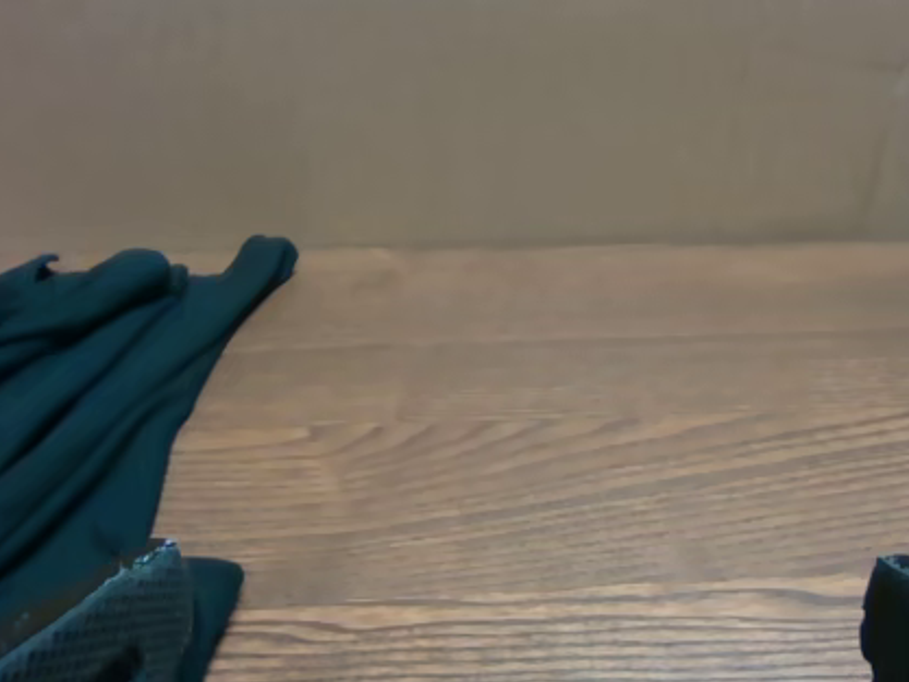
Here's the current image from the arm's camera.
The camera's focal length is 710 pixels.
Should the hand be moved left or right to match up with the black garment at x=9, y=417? left
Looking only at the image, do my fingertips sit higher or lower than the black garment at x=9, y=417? lower
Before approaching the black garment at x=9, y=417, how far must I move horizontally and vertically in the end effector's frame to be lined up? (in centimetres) left: 28.1, then down: 13.6
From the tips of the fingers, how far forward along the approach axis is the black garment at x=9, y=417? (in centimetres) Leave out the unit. 24.7
